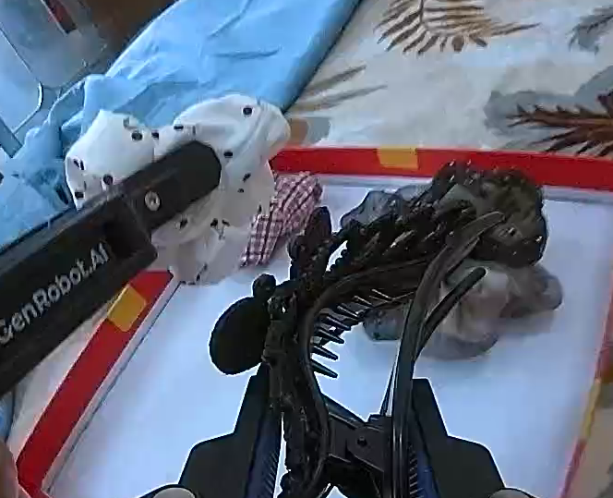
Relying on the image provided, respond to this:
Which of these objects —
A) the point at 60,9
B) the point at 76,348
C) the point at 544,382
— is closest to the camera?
the point at 544,382

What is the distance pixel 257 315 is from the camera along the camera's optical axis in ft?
0.412

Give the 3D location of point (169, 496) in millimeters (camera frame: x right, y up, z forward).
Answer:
(-21, -38, 79)

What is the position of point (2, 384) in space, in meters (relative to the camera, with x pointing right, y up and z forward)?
(-0.057, -0.025, 0.094)

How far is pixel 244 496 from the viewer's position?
0.082 metres

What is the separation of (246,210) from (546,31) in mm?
339

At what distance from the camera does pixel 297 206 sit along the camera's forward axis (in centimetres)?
33.2

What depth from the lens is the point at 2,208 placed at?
1.528 ft

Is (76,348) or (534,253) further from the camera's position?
(76,348)

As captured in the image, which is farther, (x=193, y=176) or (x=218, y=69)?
(x=218, y=69)

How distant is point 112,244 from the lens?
0.121m

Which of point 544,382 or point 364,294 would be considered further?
point 544,382

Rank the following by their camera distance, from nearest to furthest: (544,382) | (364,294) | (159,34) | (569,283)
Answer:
(364,294) → (544,382) → (569,283) → (159,34)

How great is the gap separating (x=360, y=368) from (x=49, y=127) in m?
0.585

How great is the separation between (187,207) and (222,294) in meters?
0.159

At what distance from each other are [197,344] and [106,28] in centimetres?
99.9

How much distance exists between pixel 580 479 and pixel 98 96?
1.967 ft

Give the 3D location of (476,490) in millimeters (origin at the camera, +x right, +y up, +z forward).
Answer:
(26, -38, 81)

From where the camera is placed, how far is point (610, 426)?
0.197 metres

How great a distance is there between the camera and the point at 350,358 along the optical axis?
0.857ft

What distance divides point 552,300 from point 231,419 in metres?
0.162

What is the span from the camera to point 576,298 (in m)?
0.235

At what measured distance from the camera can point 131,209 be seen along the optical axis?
0.125 m
